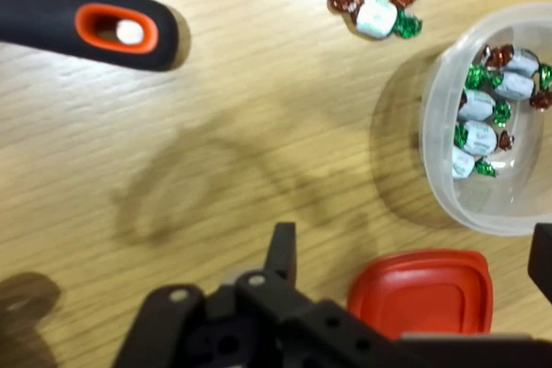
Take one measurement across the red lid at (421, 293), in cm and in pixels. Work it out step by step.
Real size ≈ 11.0 cm
Edge pixels: (348, 298), (492, 289)
Size in the image = sqrt((492 - 348)^2 + (298 - 289)^2) = 144 px
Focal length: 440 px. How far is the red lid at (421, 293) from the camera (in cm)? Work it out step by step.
Distance from the camera = focal length * real size / size in the image = 440 * 11.0 / 144 = 33.6 cm
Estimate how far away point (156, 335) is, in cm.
9.3
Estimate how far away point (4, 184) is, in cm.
25.1
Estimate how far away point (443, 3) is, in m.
0.272
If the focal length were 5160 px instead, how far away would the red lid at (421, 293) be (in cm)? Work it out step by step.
Distance from the camera = focal length * real size / size in the image = 5160 * 11.0 / 144 = 394.2 cm
